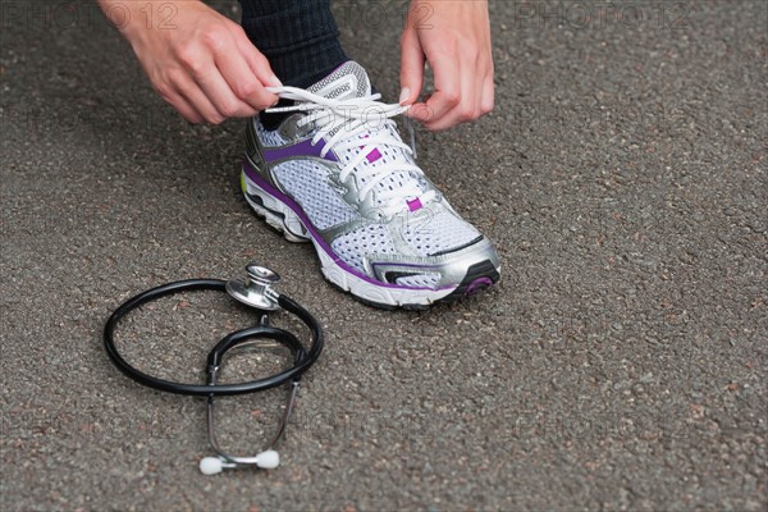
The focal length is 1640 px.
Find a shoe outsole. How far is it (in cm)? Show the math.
Position in the image: (353, 283)
Opposite edges: (246, 199), (456, 301)
Apparent span = √((456 − 246)² + (301 − 199)²) = 233 px
Physical span ≈ 20.1 cm
Depth = focal length × physical span ÷ apparent span = 1640 × 20.1 ÷ 233 = 141.5 cm
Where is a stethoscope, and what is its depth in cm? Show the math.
Position in the image: (237, 339)
Opposite edges: (163, 286), (288, 416)
Apparent span = √((288 − 163)² + (416 − 286)²) = 180 px
Physical span ≈ 14.9 cm
Depth = focal length × physical span ÷ apparent span = 1640 × 14.9 ÷ 180 = 135.8 cm
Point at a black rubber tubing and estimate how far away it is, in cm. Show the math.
Position in the image: (222, 343)
Opposite edges: (104, 336), (321, 348)
Apparent span = √((321 − 104)² + (348 − 336)²) = 217 px
Physical span ≈ 17.7 cm
Depth = focal length × physical span ÷ apparent span = 1640 × 17.7 ÷ 217 = 133.8 cm
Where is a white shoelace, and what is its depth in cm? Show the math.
Position in the image: (348, 138)
Opposite edges: (268, 87), (426, 201)
Apparent span = √((426 − 268)² + (201 − 87)²) = 195 px
Physical span ≈ 17.2 cm
Depth = focal length × physical span ÷ apparent span = 1640 × 17.2 ÷ 195 = 144.7 cm
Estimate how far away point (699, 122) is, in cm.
167.0
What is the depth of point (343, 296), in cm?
143.0
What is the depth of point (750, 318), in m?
1.393
